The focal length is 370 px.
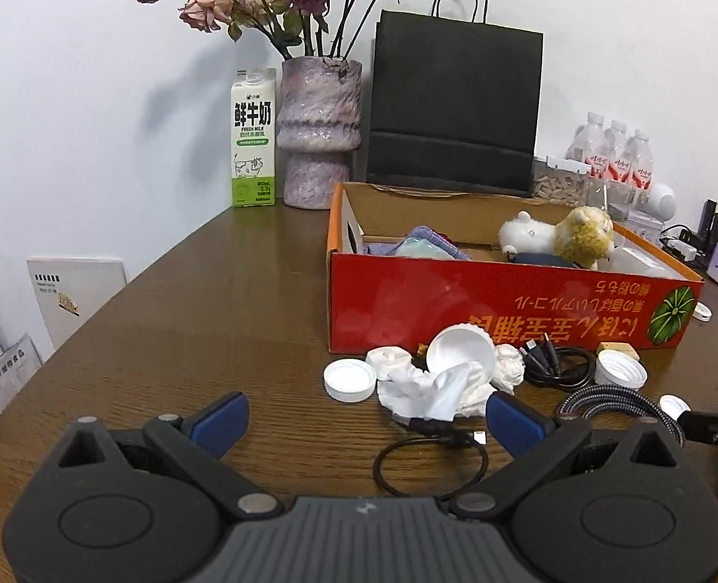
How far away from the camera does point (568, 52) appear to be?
52.0 cm

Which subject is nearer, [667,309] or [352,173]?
[667,309]

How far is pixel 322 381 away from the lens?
0.224 meters

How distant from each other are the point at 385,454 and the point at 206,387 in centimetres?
11.6

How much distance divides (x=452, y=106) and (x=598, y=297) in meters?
0.396

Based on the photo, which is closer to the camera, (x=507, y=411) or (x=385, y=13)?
(x=507, y=411)

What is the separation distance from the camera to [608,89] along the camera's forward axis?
539 mm

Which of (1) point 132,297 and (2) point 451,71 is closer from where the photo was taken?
(1) point 132,297

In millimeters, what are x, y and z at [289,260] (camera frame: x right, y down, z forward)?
(-75, -34, 399)

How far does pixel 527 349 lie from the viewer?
0.240 m

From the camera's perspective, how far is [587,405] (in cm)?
19.6

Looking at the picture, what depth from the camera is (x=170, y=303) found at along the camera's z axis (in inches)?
11.90

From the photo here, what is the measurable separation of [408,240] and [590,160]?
20.25 inches

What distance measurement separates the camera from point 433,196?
42.4 cm

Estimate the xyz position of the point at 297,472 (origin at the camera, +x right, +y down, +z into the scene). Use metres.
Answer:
(-0.030, 0.086, 0.163)

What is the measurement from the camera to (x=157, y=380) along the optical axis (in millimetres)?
213

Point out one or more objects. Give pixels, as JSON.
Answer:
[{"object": "thin black cable", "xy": [421, 458]}]

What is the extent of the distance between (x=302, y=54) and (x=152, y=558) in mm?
622
